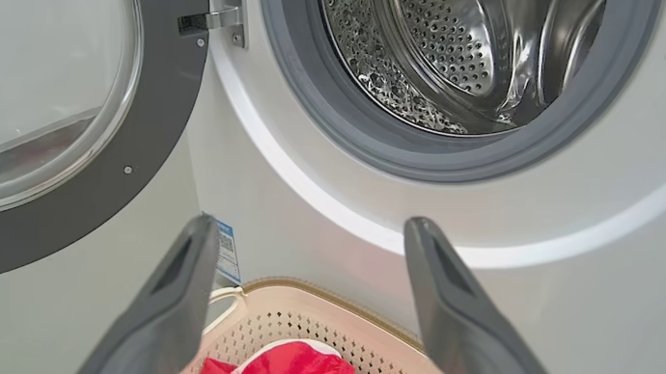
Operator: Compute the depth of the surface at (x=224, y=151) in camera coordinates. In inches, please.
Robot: 22.0 in
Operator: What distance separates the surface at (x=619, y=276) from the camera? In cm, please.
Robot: 35.3 cm
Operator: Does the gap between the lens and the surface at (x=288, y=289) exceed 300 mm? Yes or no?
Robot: yes
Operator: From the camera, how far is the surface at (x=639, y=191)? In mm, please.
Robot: 340 mm
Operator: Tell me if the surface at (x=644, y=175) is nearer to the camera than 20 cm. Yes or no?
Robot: no
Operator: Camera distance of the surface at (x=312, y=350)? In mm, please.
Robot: 505 mm
